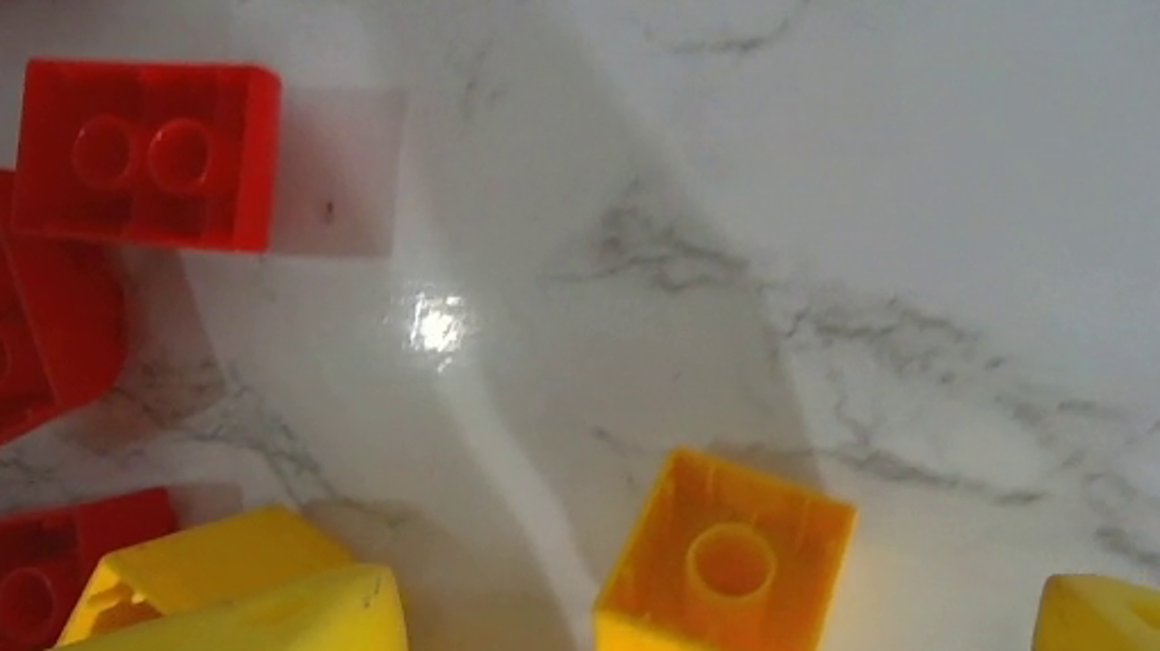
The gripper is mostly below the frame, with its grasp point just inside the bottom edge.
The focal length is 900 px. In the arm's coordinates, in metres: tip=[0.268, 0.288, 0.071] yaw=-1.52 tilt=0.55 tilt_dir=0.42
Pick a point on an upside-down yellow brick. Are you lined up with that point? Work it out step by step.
Upside-down yellow brick: pixel (720, 597)
Going straight down, the gripper lands at: (781, 539)
Offset right in the image ≈ -0.007 m
Offset up in the image ≈ -0.007 m
Image right, in the arm's axes = (cos(yaw), sin(yaw)) = (cos(-1.52), sin(-1.52)) = (0.051, -0.999)
Image up, in the arm's axes = (-sin(yaw), cos(yaw)) = (0.999, 0.051)
Move = offset right × image right + offset up × image up = -0.007 × (0.051, -0.999) + (-0.007) × (0.999, 0.051) = (-0.007, 0.007) m
Goal = tip + move = (0.268, 0.288) + (-0.007, 0.007) = (0.261, 0.295) m
Length of the move = √((-0.007)² + 0.007²) = 0.010 m
Lined up (within 0.02 m)? 0.010 < 0.02, so yes
